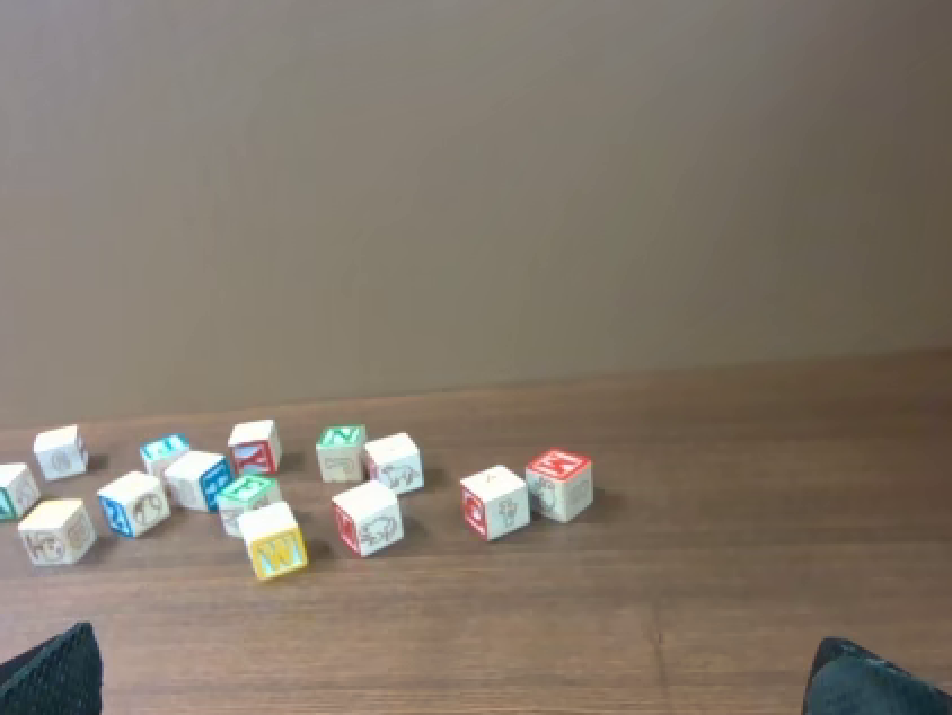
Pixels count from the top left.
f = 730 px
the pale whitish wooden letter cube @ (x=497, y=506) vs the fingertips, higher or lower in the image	higher
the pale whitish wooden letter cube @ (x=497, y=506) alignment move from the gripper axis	right: 0.9 in / down: 6.3 in
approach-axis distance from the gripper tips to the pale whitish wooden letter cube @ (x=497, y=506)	11.6 in
